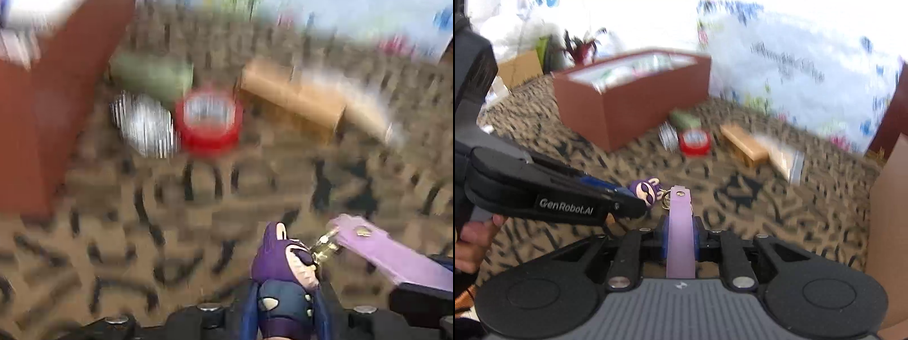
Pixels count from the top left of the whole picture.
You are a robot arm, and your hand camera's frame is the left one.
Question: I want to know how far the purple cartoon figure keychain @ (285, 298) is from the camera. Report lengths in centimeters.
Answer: 13.1 cm

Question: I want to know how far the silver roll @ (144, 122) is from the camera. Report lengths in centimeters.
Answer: 26.8 cm

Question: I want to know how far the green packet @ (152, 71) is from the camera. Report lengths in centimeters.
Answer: 28.7 cm

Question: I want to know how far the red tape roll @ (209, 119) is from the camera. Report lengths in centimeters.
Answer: 27.9 cm

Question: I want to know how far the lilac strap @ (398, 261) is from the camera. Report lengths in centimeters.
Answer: 17.1 cm

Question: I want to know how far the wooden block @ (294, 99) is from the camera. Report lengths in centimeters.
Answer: 31.3 cm

